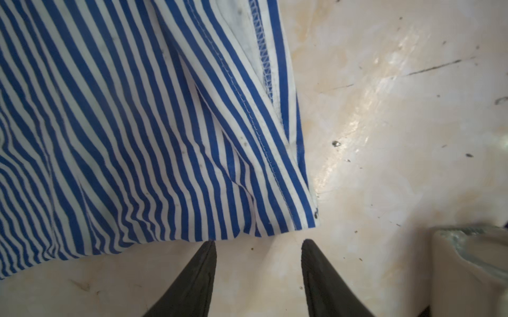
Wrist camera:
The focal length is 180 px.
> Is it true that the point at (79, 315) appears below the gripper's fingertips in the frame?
yes
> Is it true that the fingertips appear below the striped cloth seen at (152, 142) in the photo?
yes
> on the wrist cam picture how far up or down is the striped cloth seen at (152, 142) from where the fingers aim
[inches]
up by 1.6 in
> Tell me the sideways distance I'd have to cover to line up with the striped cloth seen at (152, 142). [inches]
left by 2.7 in
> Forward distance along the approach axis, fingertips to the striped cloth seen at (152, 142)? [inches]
approx. 1.9 in
